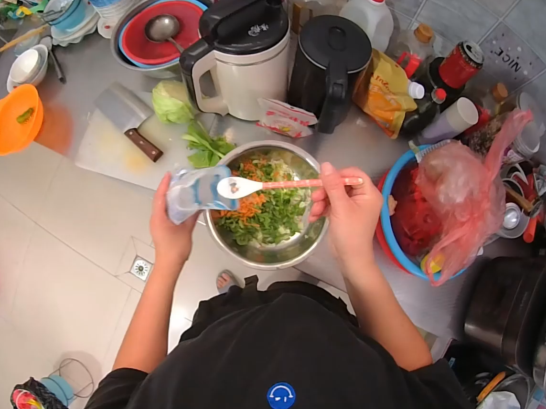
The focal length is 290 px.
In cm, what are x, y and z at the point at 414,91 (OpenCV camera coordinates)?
(28.2, -22.4, 49.7)

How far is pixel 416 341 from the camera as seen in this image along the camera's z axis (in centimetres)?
32.7

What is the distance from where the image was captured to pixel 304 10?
1.688 ft

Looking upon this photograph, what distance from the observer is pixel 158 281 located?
40.7cm

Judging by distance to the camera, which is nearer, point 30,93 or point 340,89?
point 340,89

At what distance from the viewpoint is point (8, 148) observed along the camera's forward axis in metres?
0.58

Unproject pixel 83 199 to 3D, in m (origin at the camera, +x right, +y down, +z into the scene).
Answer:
(-1.069, -0.051, 1.425)

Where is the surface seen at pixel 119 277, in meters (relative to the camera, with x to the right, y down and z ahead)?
(-0.806, 0.380, 1.368)

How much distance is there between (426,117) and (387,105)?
0.10 m

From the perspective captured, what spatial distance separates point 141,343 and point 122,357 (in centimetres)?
3.9

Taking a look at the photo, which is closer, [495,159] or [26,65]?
[495,159]

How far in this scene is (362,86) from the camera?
629 mm

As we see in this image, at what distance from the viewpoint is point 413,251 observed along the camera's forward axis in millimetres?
548

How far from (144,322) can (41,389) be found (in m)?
1.29

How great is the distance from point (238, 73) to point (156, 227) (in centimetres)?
32.6

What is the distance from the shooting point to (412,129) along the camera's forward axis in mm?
667

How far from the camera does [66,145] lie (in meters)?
0.73

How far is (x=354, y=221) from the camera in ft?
1.04

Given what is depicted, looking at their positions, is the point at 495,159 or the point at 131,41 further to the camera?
the point at 131,41

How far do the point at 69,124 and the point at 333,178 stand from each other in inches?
32.68

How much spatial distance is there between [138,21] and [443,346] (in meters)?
1.24
